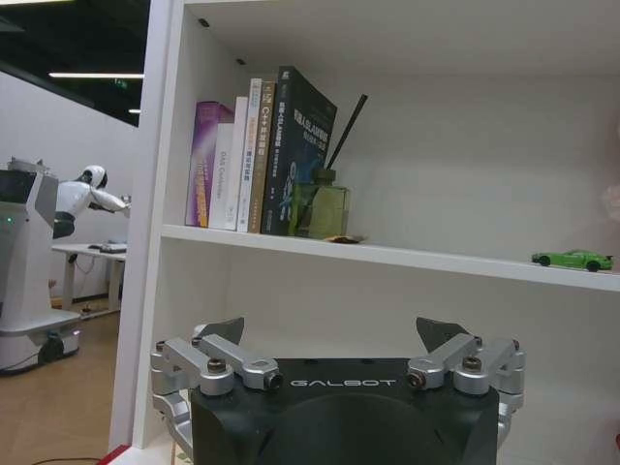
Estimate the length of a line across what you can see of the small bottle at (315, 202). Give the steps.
Actual span ~ 9.3 cm
Edges: (292, 200), (347, 206)
Apparent span = sqrt((347 - 292)**2 + (206 - 200)**2) = 55 px
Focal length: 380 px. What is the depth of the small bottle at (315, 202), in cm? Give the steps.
Depth = focal length * actual span / apparent span = 380 * 9.3 / 55 = 64.3 cm
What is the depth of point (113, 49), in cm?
620.1
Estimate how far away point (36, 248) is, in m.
2.384
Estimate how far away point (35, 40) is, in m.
5.951
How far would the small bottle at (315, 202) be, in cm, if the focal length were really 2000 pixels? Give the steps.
Depth = focal length * actual span / apparent span = 2000 * 9.3 / 55 = 338.2 cm
